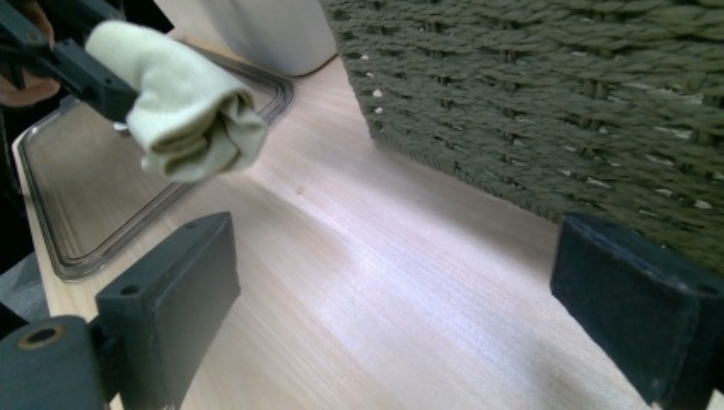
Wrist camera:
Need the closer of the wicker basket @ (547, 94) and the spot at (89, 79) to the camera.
The wicker basket @ (547, 94).
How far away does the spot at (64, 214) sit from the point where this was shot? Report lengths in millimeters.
280 mm.
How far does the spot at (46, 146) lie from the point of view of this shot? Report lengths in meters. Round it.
0.38 m.
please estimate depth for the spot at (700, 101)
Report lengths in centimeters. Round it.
9 cm.
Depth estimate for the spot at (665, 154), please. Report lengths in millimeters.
100 mm.
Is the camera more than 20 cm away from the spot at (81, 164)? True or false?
True.
